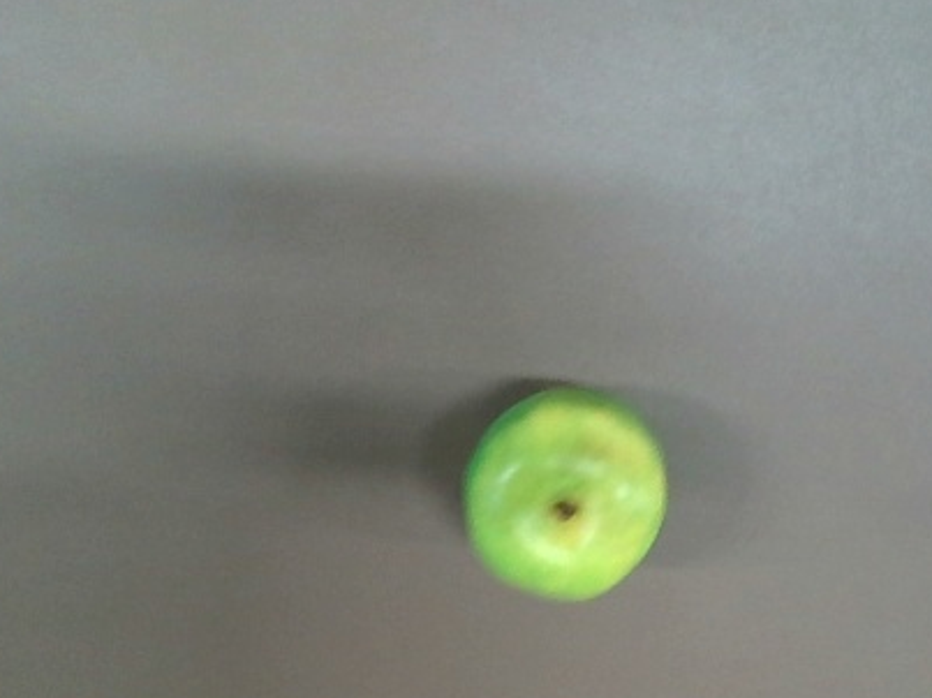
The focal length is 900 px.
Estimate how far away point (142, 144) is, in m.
0.360
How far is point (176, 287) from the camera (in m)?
0.376
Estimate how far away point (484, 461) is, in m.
0.342
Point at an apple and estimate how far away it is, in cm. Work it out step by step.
Position in the image: (565, 474)
Endpoints: (564, 389), (564, 599)
Apparent span = 599 - 389 = 210 px
Physical span ≈ 8.1 cm
Depth = focal length * physical span / apparent span = 900 * 8.1 / 210 = 34.7 cm
